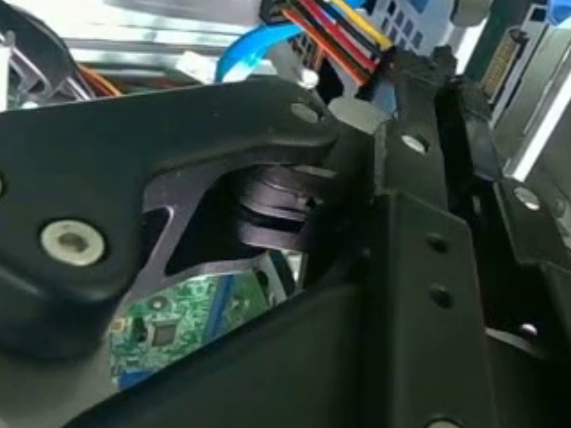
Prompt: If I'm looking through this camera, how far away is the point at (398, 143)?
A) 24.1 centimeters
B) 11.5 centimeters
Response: B)

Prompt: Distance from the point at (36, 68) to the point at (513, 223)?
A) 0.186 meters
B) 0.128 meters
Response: B)

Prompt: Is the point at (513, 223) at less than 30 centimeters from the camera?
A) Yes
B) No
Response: A)

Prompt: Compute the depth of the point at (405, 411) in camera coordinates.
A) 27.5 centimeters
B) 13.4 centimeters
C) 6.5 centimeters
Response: C)

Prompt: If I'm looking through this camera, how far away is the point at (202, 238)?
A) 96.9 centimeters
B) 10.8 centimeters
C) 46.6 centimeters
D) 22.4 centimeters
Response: B)

